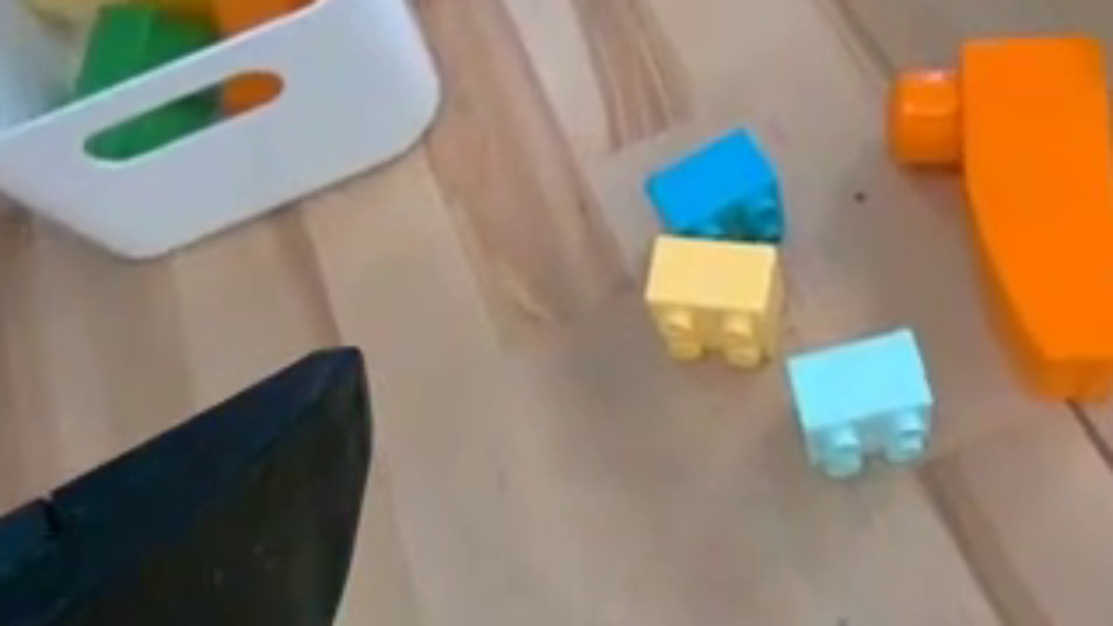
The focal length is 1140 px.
[request] With the gripper opened to 0.7 inches, will the light blue block at (x=862, y=379) fit between the fingers?
[reply] no
